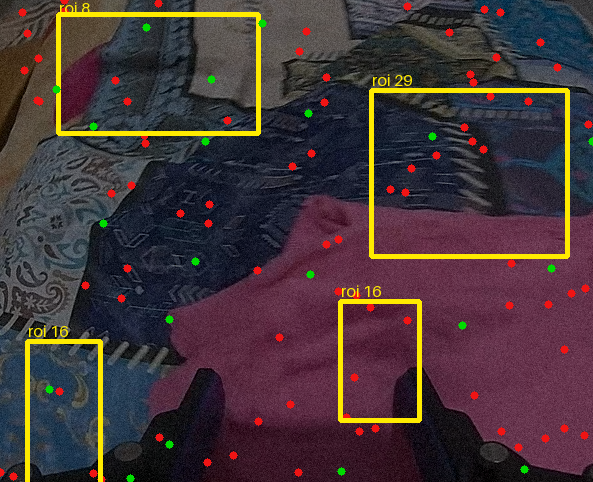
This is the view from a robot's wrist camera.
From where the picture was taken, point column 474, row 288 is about 12.4 cm away.
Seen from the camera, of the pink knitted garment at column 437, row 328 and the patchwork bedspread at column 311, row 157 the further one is the patchwork bedspread.
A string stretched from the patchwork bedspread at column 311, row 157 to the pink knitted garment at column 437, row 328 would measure 13.0 cm.
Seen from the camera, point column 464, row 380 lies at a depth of 10.5 cm.
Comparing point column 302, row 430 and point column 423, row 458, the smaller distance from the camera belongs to point column 423, row 458.
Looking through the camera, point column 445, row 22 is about 35.1 cm away.
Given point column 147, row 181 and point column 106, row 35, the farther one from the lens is point column 106, row 35.
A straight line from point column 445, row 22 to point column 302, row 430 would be 41.7 cm long.
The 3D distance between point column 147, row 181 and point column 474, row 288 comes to 17.9 cm.
